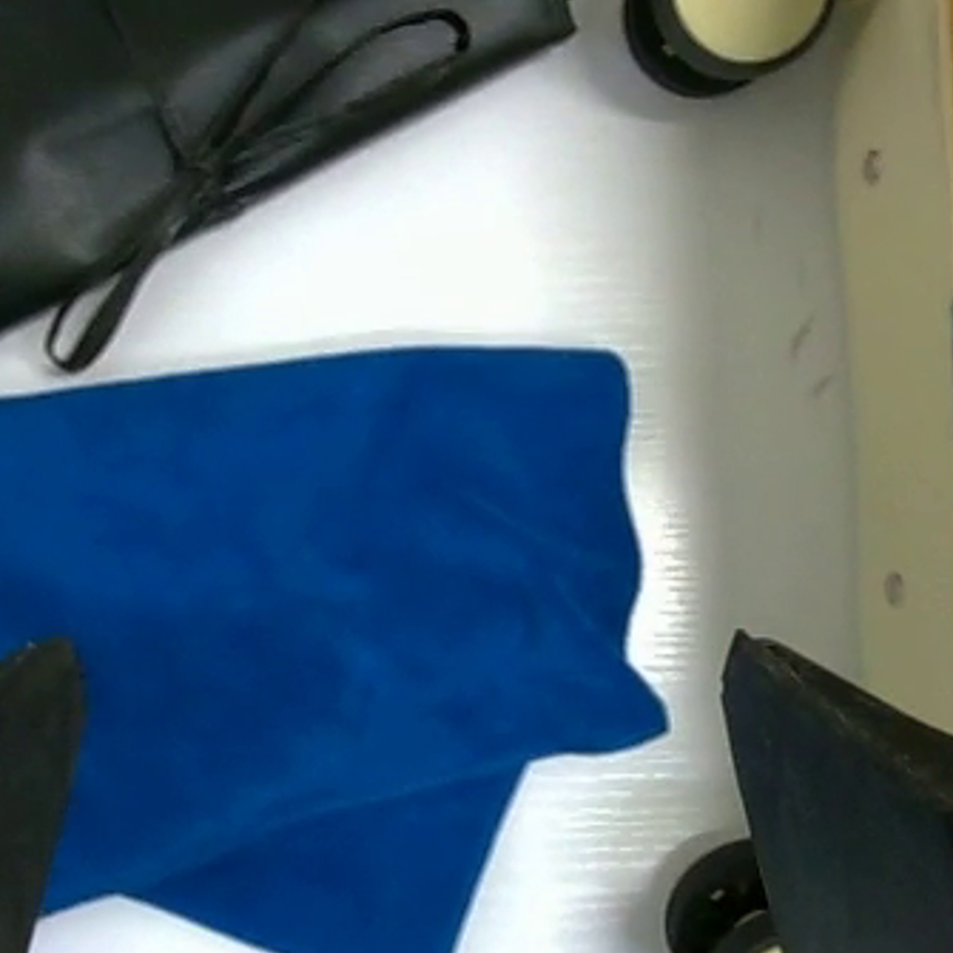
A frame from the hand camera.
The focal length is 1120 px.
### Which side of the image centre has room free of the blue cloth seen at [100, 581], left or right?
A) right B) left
A)

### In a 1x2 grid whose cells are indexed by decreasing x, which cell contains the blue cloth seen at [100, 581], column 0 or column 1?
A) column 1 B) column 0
A)

